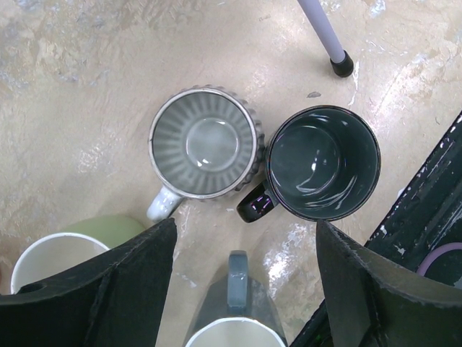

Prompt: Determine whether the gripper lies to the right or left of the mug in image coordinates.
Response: left

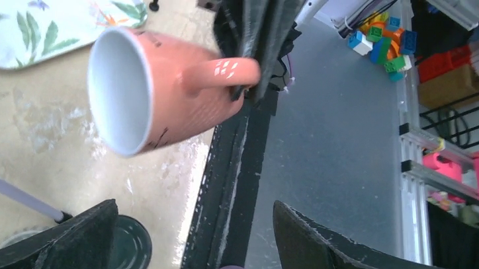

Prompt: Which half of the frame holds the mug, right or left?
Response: left

